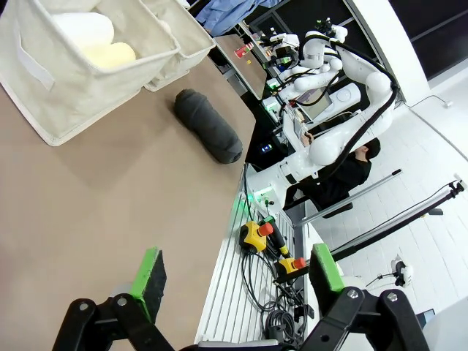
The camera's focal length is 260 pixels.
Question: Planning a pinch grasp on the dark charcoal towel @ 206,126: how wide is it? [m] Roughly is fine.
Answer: 0.07 m

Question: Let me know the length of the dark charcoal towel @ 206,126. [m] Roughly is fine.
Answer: 0.22 m

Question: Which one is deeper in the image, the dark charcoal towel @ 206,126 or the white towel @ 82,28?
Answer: The dark charcoal towel

